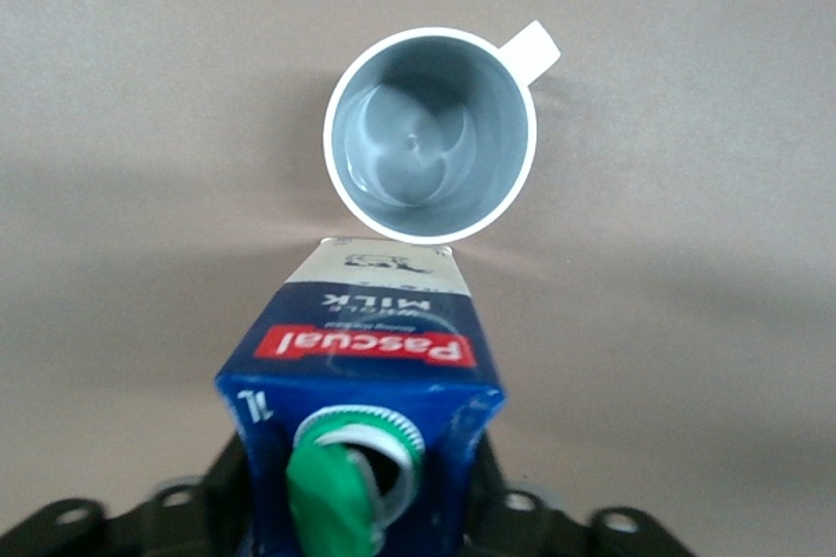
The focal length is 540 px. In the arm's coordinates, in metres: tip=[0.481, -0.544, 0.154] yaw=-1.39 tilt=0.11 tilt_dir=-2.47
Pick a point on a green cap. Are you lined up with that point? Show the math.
Green cap: at (332, 496)
Going straight down, the gripper lands at: (362, 469)
Offset right in the image ≈ -0.006 m
Offset up in the image ≈ 0.024 m, ignoring height (the point only appears below the landing spot because of the viewpoint)
Image right, in the arm's axes = (cos(yaw), sin(yaw)) = (cos(-1.39), sin(-1.39)) = (0.180, -0.984)
Image up, in the arm's axes = (-sin(yaw), cos(yaw)) = (0.984, 0.180)
Move = offset right × image right + offset up × image up = -0.006 × (0.180, -0.984) + 0.024 × (0.984, 0.180) = (0.023, 0.010) m
New position = tip + move = (0.481, -0.544) + (0.023, 0.010) = (0.504, -0.534) m
Distance to move = √(0.023² + 0.010²) = 0.025 m
Lined up (within 0.02 m)? 0.025 ≥ 0.02, so no
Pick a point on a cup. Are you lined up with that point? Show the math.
Cup: at (430, 135)
Going straight down, the gripper lands at: (362, 469)
Offset right in the image ≈ 0.039 m
Offset up in the image ≈ 0.108 m
Image right, in the arm's axes = (cos(yaw), sin(yaw)) = (cos(-1.39), sin(-1.39)) = (0.180, -0.984)
Image up, in the arm's axes = (-sin(yaw), cos(yaw)) = (0.984, 0.180)
Move = offset right × image right + offset up × image up = 0.039 × (0.180, -0.984) + 0.108 × (0.984, 0.180) = (0.113, -0.019) m
New position = tip + move = (0.481, -0.544) + (0.113, -0.019) = (0.594, -0.563) m
Distance to move = √(0.113² + (-0.019)²) = 0.115 m
Lined up (within 0.02 m)? 0.115 ≥ 0.02, so no
